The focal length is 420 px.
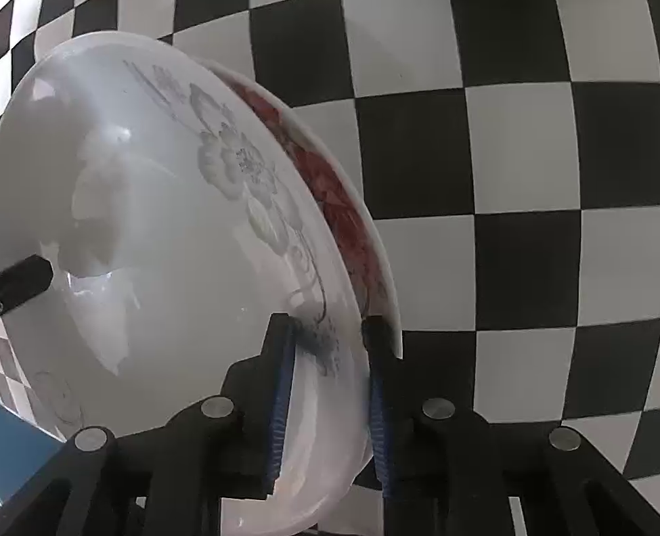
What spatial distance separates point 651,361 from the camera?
0.426 ft

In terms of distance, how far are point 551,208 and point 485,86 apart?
4.8cm

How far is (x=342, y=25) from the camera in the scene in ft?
0.435

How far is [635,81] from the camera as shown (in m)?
0.106

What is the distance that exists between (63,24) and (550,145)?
10.02 inches

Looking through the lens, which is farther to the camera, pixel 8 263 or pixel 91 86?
pixel 8 263

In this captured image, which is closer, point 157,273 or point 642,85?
point 642,85

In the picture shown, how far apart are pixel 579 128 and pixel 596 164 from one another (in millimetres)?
14

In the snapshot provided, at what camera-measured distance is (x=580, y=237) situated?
0.128 meters

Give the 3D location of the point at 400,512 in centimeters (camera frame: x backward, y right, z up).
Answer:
(-18.4, 3.5, -12.6)

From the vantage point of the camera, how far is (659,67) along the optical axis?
0.331 ft

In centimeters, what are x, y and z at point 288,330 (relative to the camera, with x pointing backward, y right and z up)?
(-10.5, -1.1, -1.6)

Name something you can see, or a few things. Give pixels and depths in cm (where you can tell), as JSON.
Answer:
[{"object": "red-flowered dish", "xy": [342, 195]}, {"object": "plate", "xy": [166, 250], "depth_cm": 15.7}]

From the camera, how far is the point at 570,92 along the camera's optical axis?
0.115 m

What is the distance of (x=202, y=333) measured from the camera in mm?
163

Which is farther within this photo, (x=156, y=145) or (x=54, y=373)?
(x=54, y=373)

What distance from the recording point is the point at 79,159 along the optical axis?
5.78 inches

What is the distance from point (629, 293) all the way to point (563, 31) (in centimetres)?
9.8
